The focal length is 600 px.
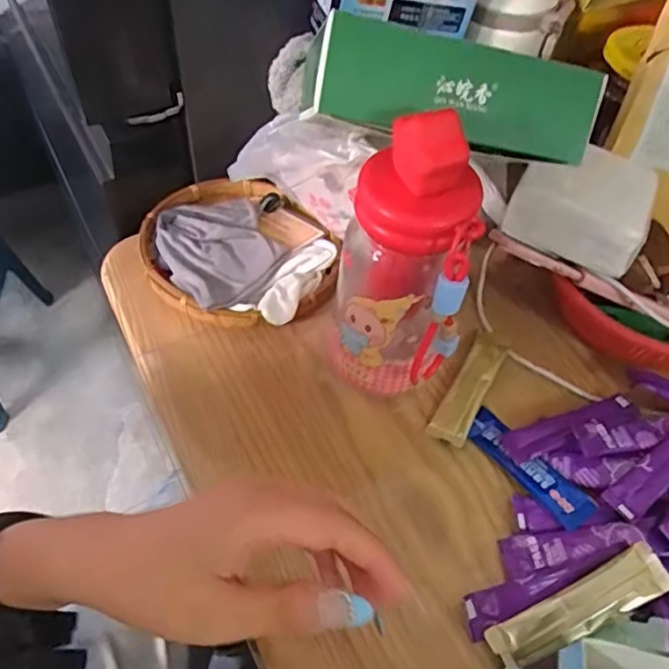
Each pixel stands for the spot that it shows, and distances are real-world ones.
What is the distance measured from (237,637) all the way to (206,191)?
1.266 feet

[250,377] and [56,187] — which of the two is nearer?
[250,377]

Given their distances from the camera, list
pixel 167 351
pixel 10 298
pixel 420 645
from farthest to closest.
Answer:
pixel 10 298, pixel 167 351, pixel 420 645

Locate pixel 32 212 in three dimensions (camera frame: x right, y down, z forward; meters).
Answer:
(-0.686, -0.278, 1.356)

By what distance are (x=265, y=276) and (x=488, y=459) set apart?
20.7 centimetres

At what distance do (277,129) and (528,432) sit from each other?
29.1 cm

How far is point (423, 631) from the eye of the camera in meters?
0.341

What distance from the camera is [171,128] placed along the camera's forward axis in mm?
482

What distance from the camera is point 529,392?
0.435 m

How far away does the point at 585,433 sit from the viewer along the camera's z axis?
15.61 inches

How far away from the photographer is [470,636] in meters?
0.336

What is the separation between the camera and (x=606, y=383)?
0.446 meters

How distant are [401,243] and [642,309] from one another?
0.216m

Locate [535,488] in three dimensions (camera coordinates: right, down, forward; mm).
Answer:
(128, 98, 380)

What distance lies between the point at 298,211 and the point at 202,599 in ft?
1.176

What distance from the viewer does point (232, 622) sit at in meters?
0.239

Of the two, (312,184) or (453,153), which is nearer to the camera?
(453,153)

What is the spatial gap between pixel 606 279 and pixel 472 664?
263 millimetres

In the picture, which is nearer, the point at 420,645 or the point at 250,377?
the point at 420,645

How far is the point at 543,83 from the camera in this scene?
334 mm

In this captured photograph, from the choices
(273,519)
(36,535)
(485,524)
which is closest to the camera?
(273,519)

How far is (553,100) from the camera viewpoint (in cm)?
33.3

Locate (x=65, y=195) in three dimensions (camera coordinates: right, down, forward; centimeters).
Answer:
(-60.9, -31.5, 135.0)
